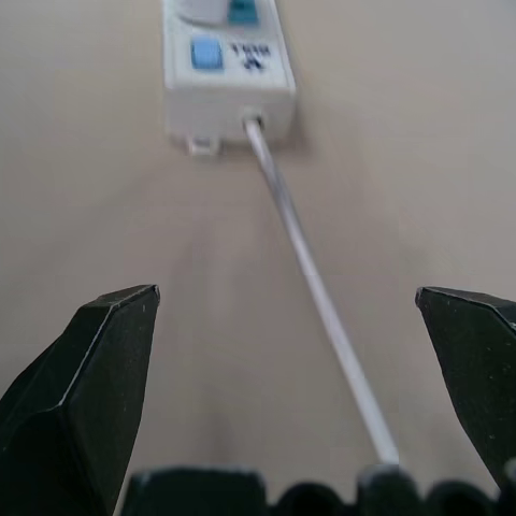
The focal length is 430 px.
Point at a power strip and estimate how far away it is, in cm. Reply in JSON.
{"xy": [226, 70], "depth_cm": 19.8}
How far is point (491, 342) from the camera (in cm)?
7.5
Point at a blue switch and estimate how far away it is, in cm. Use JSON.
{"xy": [208, 54], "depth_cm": 19.8}
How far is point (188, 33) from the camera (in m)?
0.208
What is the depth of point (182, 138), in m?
0.211
